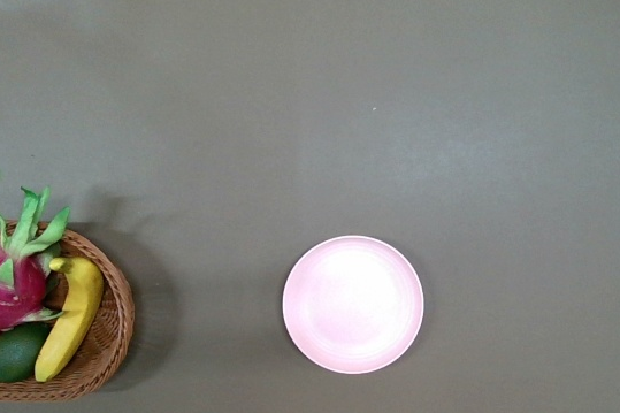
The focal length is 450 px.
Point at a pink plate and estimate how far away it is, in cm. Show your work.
Location: (352, 300)
Edges: (283, 304), (422, 304)
Apparent size = 422 − 283 = 139 px
Physical size ≈ 19.4 cm
Distance from the camera = focal length × physical size ÷ apparent size = 450 × 19.4 ÷ 139 = 62.8 cm
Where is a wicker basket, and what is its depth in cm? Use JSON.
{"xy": [101, 352], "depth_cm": 64.3}
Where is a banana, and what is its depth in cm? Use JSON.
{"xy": [84, 277], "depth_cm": 57.5}
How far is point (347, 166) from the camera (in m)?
0.617
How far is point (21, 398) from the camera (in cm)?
60.4
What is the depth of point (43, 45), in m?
0.599
